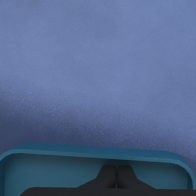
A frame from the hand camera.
how far is it the surface at (9,92) to the surface at (60,82)
In centimetres, please. Answer: 3.0 cm.
Give an estimate of the distance between the surface at (156,162) and the surface at (56,5). In centimetres, please. Answer: 10.6 cm.
Guess how far the surface at (156,162) is from the lens. In centimetres, please. Answer: 15.2 cm.
Depth reading at the surface at (60,82), in centimetres? Answer: 15.8 cm.
